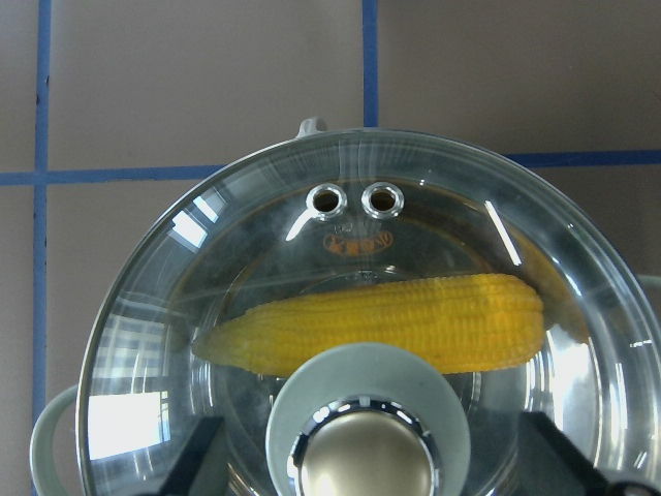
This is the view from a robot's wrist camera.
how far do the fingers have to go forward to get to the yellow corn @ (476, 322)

0.070 m

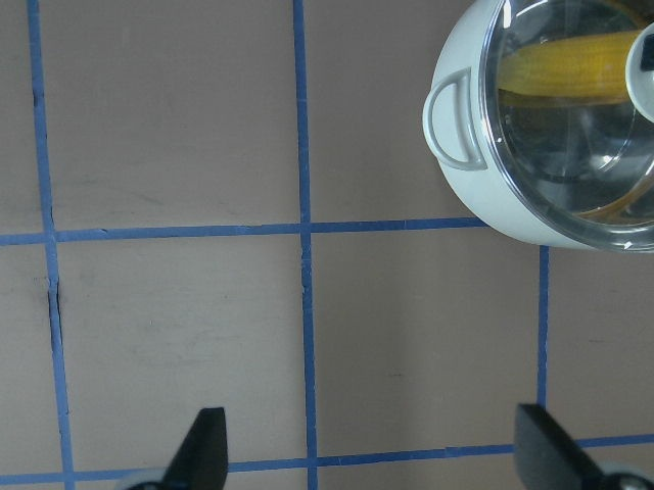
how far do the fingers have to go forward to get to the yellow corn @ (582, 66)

0.229 m

